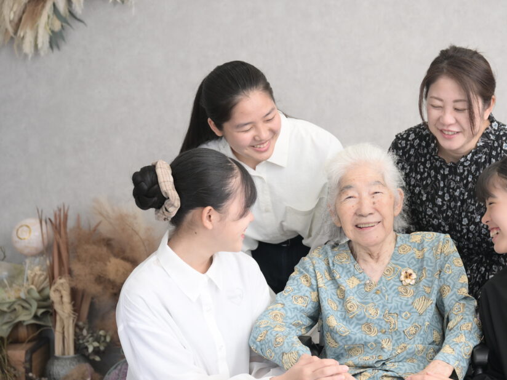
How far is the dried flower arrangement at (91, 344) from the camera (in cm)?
410.0
